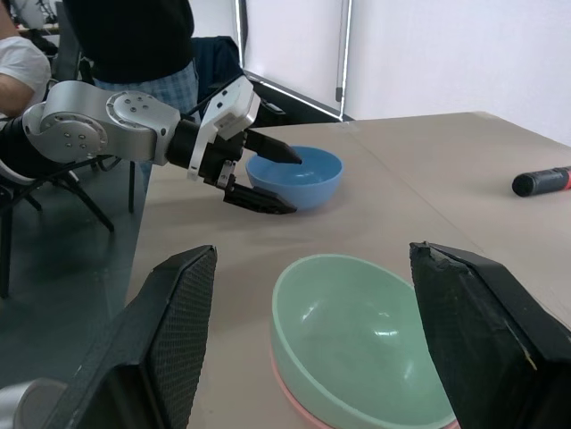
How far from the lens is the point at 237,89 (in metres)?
0.308

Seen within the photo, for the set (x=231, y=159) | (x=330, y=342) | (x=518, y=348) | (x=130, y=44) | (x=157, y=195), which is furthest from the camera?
(x=130, y=44)

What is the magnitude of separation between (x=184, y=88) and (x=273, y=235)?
698 mm

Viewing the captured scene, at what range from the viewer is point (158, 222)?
0.432 meters

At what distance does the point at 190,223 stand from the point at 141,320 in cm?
37.5

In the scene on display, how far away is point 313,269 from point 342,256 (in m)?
0.025

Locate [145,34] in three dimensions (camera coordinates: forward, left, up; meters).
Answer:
(0.878, 0.342, 0.456)

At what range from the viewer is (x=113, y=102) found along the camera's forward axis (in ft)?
1.061

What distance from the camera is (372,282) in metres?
0.275

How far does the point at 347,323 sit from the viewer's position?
0.275 metres

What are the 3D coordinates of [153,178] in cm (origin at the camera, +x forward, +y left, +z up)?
(52.9, 19.2, 5.5)

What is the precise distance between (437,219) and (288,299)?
27.6cm

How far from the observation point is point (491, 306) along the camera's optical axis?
0.065 m

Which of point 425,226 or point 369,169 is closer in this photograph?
point 425,226

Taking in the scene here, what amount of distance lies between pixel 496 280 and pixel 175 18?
101.4cm

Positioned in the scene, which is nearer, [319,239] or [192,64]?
[319,239]

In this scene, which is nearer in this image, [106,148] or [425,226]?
[106,148]

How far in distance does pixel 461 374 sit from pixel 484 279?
0.067 feet

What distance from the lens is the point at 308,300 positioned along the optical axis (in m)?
0.269

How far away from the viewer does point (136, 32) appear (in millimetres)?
873

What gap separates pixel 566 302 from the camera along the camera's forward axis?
32.3 centimetres

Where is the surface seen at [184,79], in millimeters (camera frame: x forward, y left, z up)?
(942, 261, 363)

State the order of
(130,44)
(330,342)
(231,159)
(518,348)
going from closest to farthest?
(518,348) → (330,342) → (231,159) → (130,44)
